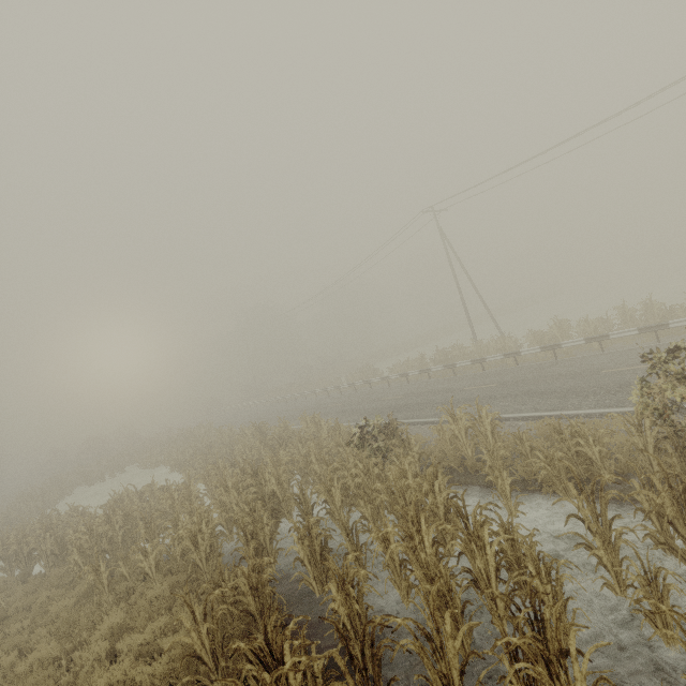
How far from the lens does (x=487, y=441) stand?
30.0ft

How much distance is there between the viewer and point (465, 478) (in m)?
9.49

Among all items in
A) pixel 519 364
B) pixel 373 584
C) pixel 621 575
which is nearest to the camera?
pixel 621 575

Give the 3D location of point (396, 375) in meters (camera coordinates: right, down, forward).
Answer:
(3.96, 2.44, 25.58)

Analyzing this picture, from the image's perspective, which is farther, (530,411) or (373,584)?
(530,411)

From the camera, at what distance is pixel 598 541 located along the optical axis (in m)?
4.89

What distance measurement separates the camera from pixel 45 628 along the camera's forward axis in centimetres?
864

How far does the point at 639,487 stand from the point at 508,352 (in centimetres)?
1448

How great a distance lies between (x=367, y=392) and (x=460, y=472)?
54.3ft

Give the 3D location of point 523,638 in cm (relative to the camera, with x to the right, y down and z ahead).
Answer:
(169, 276, 320)

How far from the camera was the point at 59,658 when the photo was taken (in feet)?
24.6

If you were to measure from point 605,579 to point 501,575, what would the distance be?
1.70 m

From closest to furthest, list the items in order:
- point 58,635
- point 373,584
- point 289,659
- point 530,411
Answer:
point 289,659
point 373,584
point 58,635
point 530,411

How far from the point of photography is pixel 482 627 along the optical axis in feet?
17.2

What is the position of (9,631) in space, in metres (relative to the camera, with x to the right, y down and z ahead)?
(-9.19, 7.95, 9.44)

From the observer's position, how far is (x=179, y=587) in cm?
838

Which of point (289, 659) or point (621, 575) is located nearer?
point (289, 659)

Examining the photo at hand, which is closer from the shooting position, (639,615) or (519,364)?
(639,615)

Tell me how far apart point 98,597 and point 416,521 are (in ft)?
28.0
